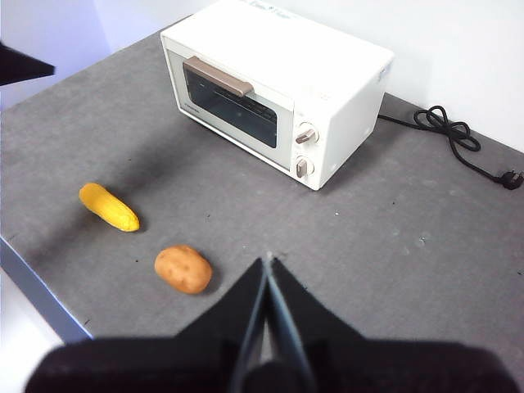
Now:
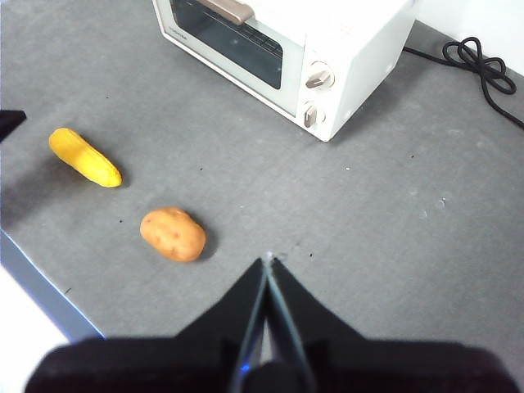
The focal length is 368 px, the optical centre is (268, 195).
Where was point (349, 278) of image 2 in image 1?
[341, 308]
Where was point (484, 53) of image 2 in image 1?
[449, 118]
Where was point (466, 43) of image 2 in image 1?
[433, 111]
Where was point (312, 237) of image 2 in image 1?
[307, 272]
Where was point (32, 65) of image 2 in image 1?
[67, 135]
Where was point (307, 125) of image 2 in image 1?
[299, 176]
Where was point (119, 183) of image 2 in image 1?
[137, 228]
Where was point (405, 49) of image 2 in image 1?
[381, 117]
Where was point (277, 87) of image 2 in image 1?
[274, 146]
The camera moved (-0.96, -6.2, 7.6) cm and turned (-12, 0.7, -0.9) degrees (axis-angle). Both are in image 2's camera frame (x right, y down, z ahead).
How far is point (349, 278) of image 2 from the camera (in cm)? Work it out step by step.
Match in image 1: (341, 308)
Lens distortion: small
With the camera's turn undone = (341, 308) rotated by (12, -0.7, 0.9) degrees = (332, 229)
Disparity in y = 229 - 278 = -49 px
Pixels from centre = 229 - 195 = 34 px
Depth = (focal length * move down - pixels from centre * move ahead) / disparity = (368 * (-6.2) - 34 * 7.6) / (-49) = (-2281.6 - 258.4) / (-49) = -2540 / (-49) = 51.8 cm
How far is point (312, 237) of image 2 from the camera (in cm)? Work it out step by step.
Match in image 1: (307, 272)
Lens distortion: small
With the camera's turn undone = (307, 272) rotated by (12, -0.7, 0.9) degrees = (301, 194)
Disparity in y = 194 - 237 = -43 px
Pixels from centre = 194 - 195 = -1 px
Depth = (focal length * move down - pixels from centre * move ahead) / disparity = (368 * (-6.2) - (-1) * 7.6) / (-43) = (-2281.6 - (-7.6)) / (-43) = -2274 / (-43) = 52.9 cm
